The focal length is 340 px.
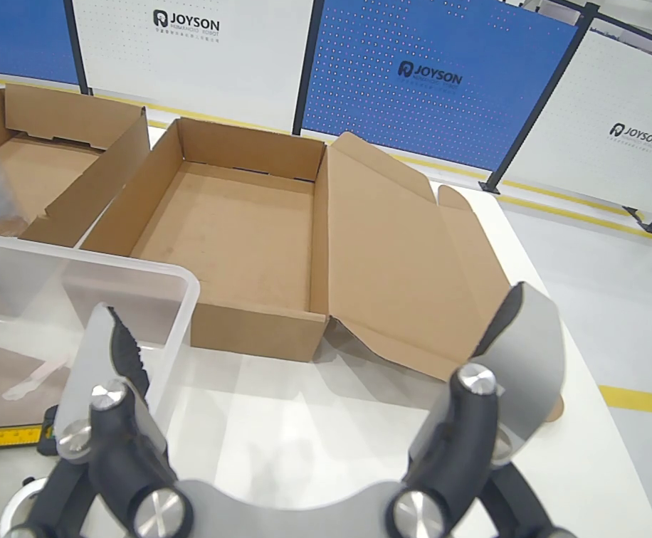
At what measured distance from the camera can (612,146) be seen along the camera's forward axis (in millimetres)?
2407

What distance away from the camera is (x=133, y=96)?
228.9 cm

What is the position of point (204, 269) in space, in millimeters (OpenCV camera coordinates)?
(-132, 0, 363)

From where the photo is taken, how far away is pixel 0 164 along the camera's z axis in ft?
0.828

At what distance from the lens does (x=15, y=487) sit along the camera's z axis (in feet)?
0.622

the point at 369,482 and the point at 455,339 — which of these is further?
the point at 455,339

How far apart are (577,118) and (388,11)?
4.593 ft

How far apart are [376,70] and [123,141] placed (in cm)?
212.7

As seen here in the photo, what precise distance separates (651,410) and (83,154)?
2.001 m

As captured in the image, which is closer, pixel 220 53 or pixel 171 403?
pixel 171 403

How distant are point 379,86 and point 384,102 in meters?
0.109

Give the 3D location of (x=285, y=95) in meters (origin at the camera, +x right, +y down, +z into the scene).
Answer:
(-0.264, -1.151, 2.279)

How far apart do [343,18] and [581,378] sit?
2239mm

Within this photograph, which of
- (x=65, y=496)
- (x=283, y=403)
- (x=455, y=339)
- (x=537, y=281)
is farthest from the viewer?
(x=537, y=281)

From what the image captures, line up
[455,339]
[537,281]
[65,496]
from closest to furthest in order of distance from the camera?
[65,496] → [455,339] → [537,281]

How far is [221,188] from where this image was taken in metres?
0.473

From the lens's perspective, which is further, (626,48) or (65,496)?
(626,48)

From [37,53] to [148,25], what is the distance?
863 millimetres

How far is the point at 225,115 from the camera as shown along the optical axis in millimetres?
2375

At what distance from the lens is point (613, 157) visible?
8.064ft

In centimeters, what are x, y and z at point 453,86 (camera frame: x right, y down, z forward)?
(79.0, -113.4, 221.2)

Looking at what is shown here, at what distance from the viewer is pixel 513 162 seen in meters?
2.537

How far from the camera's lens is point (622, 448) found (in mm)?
328
